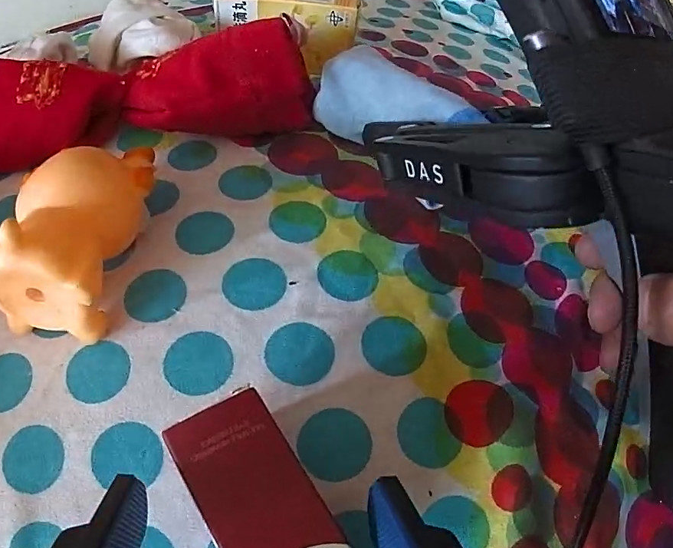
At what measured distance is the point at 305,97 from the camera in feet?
0.725

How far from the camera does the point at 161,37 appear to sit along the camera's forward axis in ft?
0.706

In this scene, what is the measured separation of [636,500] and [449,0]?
15.84 inches

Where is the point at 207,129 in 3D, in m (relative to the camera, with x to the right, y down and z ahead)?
(-0.059, -0.072, 0.215)

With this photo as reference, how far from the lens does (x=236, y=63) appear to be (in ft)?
0.638

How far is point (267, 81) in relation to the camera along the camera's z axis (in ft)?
0.668

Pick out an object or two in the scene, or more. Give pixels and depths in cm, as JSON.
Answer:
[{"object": "orange toy pig", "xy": [67, 236], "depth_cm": 13.1}, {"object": "round counter", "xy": [231, 364], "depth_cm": 15.4}, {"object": "red box", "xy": [267, 517], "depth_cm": 10.1}]

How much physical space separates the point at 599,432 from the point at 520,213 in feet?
0.333

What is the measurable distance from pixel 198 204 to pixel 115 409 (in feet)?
0.320

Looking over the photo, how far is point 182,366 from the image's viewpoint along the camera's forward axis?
15.1cm

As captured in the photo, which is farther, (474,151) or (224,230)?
(224,230)

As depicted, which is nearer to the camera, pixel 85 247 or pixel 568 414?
pixel 85 247

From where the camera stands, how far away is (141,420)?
137 mm

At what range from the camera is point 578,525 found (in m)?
0.121

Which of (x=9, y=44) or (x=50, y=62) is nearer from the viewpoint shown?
(x=50, y=62)

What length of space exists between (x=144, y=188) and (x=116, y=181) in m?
0.012

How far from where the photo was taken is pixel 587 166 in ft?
0.335

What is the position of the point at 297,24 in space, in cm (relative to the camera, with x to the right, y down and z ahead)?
(-1.7, -15.1, 25.4)
